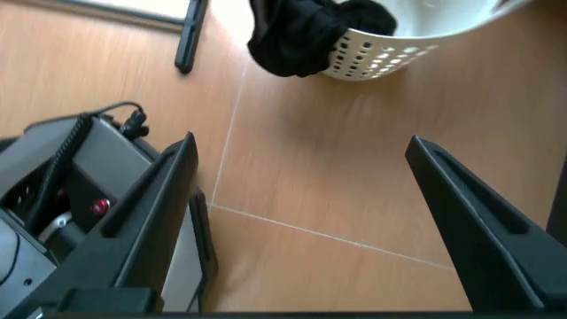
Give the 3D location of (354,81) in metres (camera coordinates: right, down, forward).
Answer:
(0.186, -0.196, 0.720)

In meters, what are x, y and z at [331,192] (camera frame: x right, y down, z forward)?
(0.126, 0.081, 0.714)

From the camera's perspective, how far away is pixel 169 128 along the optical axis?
2.439ft

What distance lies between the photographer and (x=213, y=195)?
731mm

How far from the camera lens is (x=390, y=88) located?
71.3 centimetres

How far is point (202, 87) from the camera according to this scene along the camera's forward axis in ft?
2.432

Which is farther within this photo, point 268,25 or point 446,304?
point 446,304

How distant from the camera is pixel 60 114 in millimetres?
761

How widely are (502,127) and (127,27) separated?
0.987m

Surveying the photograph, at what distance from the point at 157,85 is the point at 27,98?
0.363 meters

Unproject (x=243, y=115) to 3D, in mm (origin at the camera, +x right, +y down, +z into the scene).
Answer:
(-96, -113, 732)

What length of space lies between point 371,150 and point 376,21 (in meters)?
0.325

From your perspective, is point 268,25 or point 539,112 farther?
point 539,112

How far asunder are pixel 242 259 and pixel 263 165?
24.1 centimetres

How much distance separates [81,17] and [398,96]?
0.858m

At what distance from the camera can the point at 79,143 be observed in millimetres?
489

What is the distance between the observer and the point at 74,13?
761 mm

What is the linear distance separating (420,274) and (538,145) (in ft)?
1.387

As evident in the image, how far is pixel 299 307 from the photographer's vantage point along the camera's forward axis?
706mm

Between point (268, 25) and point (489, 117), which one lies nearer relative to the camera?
point (268, 25)

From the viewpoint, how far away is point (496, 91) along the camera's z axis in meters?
0.694
